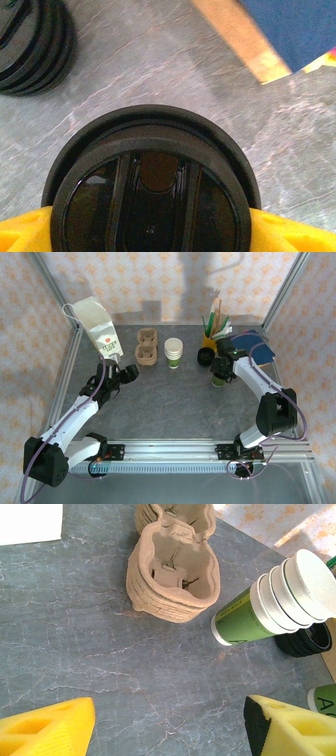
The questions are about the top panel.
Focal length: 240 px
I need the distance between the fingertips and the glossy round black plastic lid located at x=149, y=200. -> 1.2 cm
